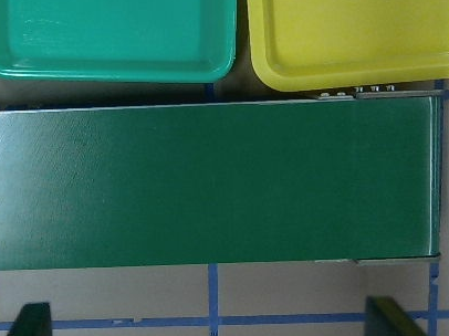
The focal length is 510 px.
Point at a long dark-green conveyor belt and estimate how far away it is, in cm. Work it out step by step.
Pixel: (299, 180)
Opposite edges: (122, 108), (128, 265)
Size in the image = sqrt((128 - 122)**2 + (265 - 108)**2) = 157 px
Actual size ~ 14.7 cm
Distance = focal length * actual size / size in the image = 510 * 14.7 / 157 = 47.8 cm
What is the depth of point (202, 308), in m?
0.560
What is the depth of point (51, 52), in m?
0.530
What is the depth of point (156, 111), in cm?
46.6
